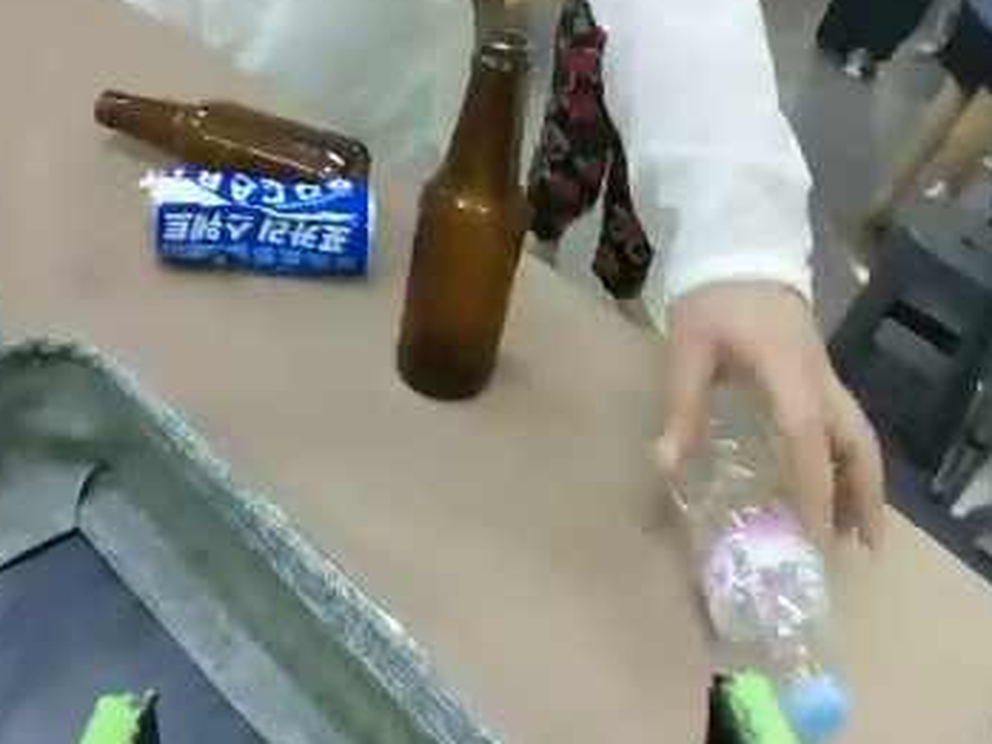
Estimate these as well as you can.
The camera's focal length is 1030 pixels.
the blue can located at (x=246, y=220) estimated length = 12 centimetres
